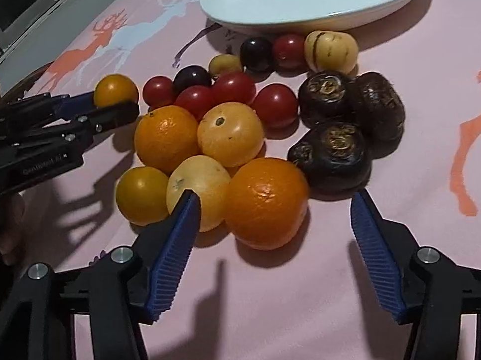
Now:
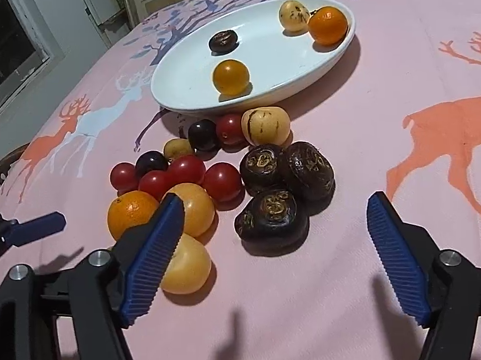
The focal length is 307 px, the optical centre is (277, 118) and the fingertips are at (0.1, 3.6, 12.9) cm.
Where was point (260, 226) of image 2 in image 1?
[320, 161]
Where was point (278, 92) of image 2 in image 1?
[345, 19]
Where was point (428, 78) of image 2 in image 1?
out of view
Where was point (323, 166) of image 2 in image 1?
[397, 104]
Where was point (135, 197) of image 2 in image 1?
[171, 112]
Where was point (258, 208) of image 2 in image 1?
[318, 140]
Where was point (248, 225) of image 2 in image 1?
[306, 158]
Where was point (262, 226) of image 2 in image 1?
[322, 161]
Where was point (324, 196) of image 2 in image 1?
[394, 138]
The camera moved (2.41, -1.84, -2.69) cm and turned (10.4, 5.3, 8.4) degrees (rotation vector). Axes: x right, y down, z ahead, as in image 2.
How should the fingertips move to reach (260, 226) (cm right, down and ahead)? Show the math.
Same point in image 1: (320, 161)
Lens distortion: small
With the camera's turn undone = (320, 161) rotated by (-10.4, -5.3, -8.4) degrees = (303, 214)
Shift in x = 303 - 260 = 43 px
Pixels from centre = 303 - 277 = 26 px
Depth = (focal length · move right - pixels from centre · move ahead) / shift = (307 · 2.41 - 26 · (-2.69)) / 43 = (739.87 - (-69.94)) / 43 = 809.81 / 43 = 18.8 cm
Right of the camera ≈ -1.1 cm
Down from the camera ≈ 6.9 cm
Offset = (right, down, depth) - fingertips = (-1.1, 6.9, 18.8) - (0.1, 3.6, 12.9) = (-1.2, 3.3, 5.9) cm
If I closed now, would that point be between the fingertips? no
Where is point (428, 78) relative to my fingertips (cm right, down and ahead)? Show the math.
Same point in image 1: out of view, so can't triangulate
Depth ≈ 26.1 cm
Right of the camera ≈ 14.1 cm
Down from the camera ≈ -3.7 cm
Offset = (right, down, depth) - fingertips = (14.1, -3.7, 26.1) - (0.1, 3.6, 12.9) = (14.0, -7.3, 13.2) cm
If I closed now, would that point be between the fingertips? no
